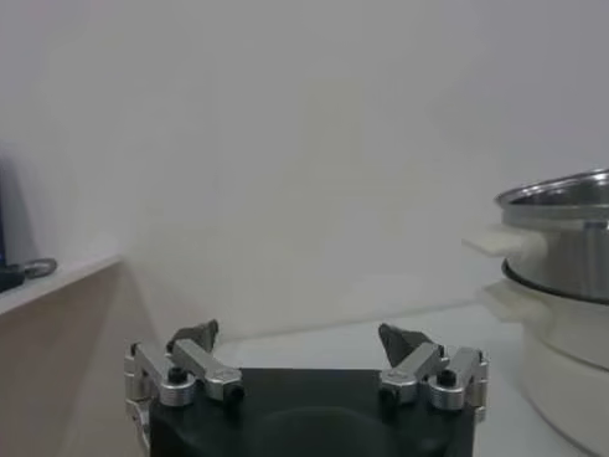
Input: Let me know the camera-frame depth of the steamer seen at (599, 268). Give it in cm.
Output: 30.2 centimeters
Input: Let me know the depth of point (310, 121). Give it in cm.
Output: 73.1 centimeters
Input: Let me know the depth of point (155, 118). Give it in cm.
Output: 74.9 centimeters
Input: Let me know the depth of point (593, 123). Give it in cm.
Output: 69.9 centimeters
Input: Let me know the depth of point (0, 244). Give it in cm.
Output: 73.9 centimeters
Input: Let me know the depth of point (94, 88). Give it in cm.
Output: 75.0 centimeters
